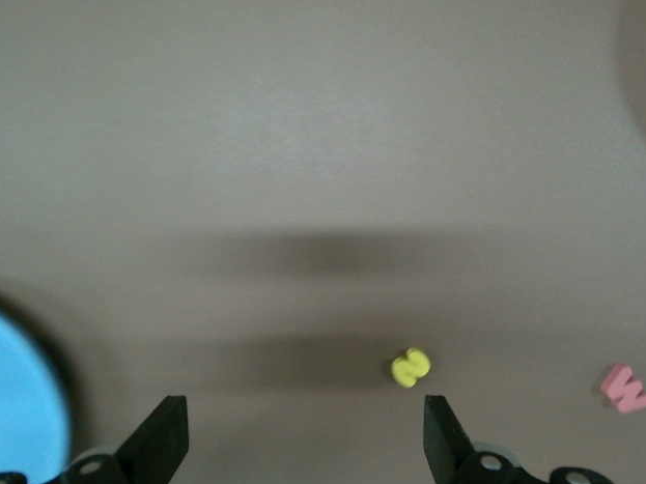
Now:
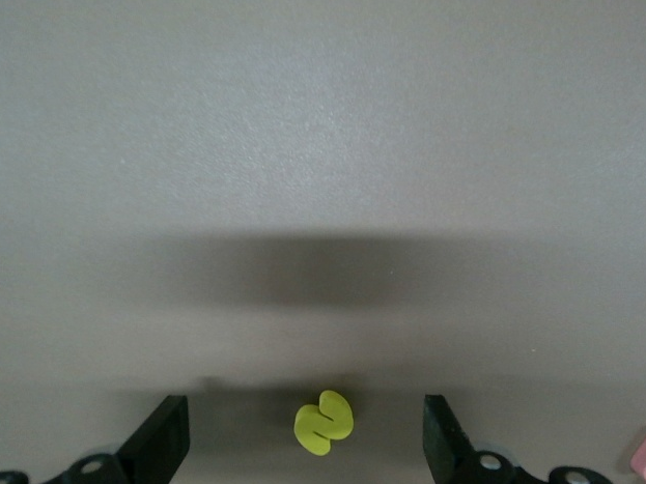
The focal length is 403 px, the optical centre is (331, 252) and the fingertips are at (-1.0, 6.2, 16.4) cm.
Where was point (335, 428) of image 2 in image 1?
[417, 371]
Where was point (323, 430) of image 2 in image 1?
[410, 372]
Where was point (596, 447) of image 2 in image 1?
[578, 379]
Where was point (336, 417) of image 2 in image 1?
[418, 364]
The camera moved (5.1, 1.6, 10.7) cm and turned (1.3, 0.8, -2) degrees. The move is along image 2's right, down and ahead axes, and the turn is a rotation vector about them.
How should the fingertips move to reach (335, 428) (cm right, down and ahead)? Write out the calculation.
Same point in image 1: (417, 371)
Lens distortion: small
Corrected for the turn = (417, 371) rotated by (-1.3, -0.8, 2) degrees = (407, 384)
Parallax in x = 407 - 335 = 72 px
Pixels from centre = 407 - 331 = 76 px
Depth = (focal length * move right - pixels from centre * move ahead) / parallax = (403 * 5.1 - 76 * 10.7) / 72 = (2055.3 - 813.2) / 72 = 1242.1 / 72 = 17.3 cm
Right of the camera = (x - centre x) * depth / focal length = (335 - 331) * 17.3 / 403 = 0.2 cm
Down from the camera = (y - centre y) * depth / focal length = (428 - 252) * 17.3 / 403 = 7.6 cm
Offset = (right, down, depth) - fingertips = (0.2, 7.6, 17.3) - (-1.0, 6.2, 16.4) = (1.2, 1.4, 0.9) cm
Between the fingers? maybe
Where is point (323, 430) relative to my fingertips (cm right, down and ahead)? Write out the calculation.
Same point in image 1: (410, 372)
Lens distortion: small
Corrected for the turn = (410, 372) rotated by (-1.3, -0.8, 2) degrees = (400, 384)
Parallax in x = 400 - 323 = 77 px
Pixels from centre = 400 - 331 = 69 px
Depth = (focal length * move right - pixels from centre * move ahead) / parallax = (403 * 5.1 - 69 * 10.7) / 77 = (2055.3 - 738.3) / 77 = 1317 / 77 = 17.1 cm
Right of the camera = (x - centre x) * depth / focal length = (323 - 331) * 17.1 / 403 = -0.3 cm
Down from the camera = (y - centre y) * depth / focal length = (430 - 252) * 17.1 / 403 = 7.6 cm
Offset = (right, down, depth) - fingertips = (-0.3, 7.6, 17.1) - (-1.0, 6.2, 16.4) = (0.7, 1.4, 0.7) cm
Between the fingers? maybe
